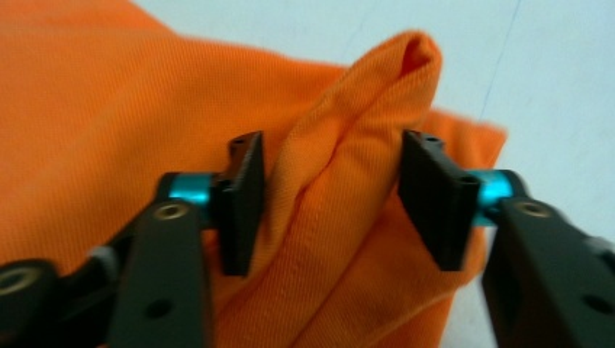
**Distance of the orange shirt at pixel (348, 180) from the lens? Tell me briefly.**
Along the camera's viewing axis, the orange shirt at pixel (348, 180) is 11.0 cm out.

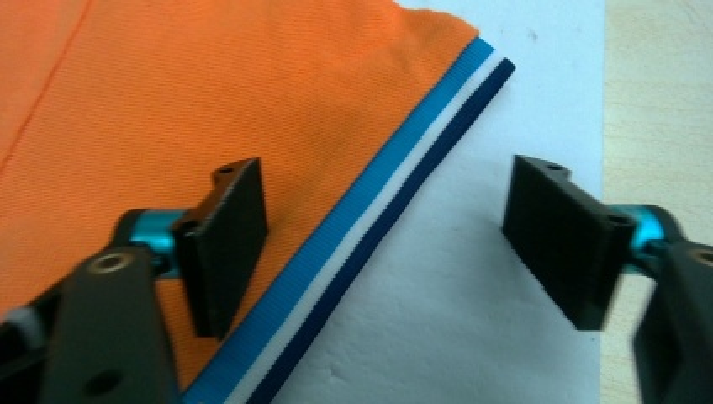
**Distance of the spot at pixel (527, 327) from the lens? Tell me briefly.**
Along the camera's viewing axis, the spot at pixel (527, 327) is 9.5 cm out.

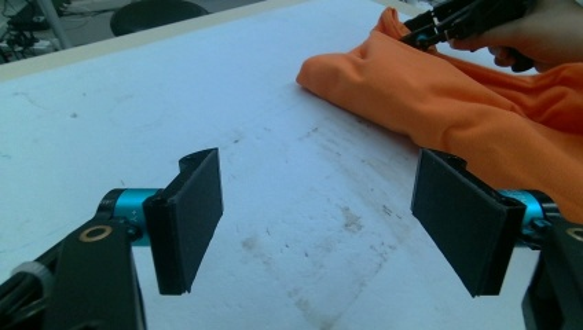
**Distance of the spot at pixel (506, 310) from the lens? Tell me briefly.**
Along the camera's viewing axis, the spot at pixel (506, 310) is 18.7 cm out.

